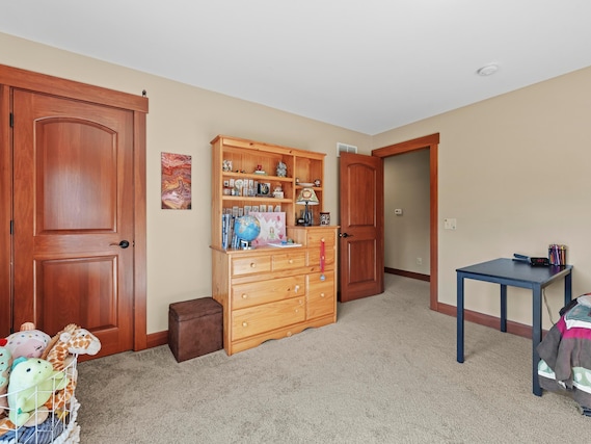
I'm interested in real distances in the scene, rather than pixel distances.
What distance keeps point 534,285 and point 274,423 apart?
6.28ft

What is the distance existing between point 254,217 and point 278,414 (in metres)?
1.70

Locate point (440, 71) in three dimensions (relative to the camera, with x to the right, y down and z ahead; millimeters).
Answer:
(1309, -1359, 2512)

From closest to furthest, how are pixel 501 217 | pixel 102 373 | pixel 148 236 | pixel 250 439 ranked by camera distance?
1. pixel 250 439
2. pixel 102 373
3. pixel 148 236
4. pixel 501 217

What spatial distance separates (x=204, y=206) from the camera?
9.24 feet

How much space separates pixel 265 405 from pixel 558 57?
137 inches

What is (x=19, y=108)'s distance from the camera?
6.64ft

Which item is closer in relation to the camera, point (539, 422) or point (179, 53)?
point (539, 422)

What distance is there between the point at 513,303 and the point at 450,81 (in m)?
2.36

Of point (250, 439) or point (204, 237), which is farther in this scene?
point (204, 237)

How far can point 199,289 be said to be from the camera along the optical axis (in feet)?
9.20

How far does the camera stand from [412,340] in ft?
8.82

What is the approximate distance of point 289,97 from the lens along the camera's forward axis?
3.06 metres

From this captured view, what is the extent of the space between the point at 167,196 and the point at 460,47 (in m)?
2.77

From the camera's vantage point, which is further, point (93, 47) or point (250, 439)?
point (93, 47)

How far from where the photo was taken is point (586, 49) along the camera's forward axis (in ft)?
7.21

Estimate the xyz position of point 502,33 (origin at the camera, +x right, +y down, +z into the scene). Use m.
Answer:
(1.48, -1.34, 2.00)

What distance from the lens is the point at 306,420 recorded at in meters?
1.63

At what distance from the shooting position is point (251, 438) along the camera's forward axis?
4.89ft

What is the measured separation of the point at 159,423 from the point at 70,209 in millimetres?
1761

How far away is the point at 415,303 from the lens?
12.6 feet

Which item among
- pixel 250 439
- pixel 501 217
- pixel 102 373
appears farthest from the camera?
pixel 501 217

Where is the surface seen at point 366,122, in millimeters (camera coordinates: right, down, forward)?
(980, -1388, 3858)
